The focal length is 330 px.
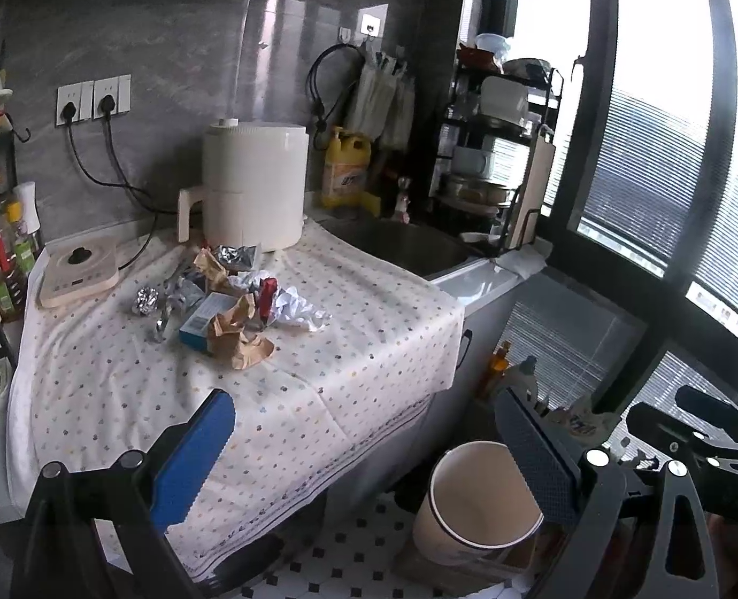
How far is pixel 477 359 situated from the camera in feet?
2.97

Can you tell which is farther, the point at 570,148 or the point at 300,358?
the point at 570,148

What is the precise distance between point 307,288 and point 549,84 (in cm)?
79.1

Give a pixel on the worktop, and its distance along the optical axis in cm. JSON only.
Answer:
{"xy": [391, 299], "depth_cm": 55.8}

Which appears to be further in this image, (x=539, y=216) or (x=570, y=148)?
(x=539, y=216)

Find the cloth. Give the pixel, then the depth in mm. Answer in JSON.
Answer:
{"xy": [150, 384], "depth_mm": 319}

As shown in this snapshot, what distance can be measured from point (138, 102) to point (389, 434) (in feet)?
2.94

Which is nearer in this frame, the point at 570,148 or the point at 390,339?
the point at 390,339

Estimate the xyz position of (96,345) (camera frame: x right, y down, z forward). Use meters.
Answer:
(-0.382, 0.066, 0.341)

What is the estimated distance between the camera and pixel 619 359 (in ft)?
2.65

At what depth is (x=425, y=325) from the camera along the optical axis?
515mm

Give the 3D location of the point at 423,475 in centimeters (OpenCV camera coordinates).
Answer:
(22.5, 71.4, 118.9)

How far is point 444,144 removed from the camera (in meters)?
0.94

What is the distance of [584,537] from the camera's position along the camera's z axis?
0.04 meters

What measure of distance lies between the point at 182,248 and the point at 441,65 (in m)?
0.91

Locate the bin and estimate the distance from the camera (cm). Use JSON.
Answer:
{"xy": [476, 507], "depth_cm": 64.3}

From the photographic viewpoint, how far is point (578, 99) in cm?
67.5

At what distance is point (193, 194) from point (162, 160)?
16.5 centimetres

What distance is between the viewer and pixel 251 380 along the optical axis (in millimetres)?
363

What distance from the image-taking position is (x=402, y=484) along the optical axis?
45.05 inches

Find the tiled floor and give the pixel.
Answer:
(364,598)
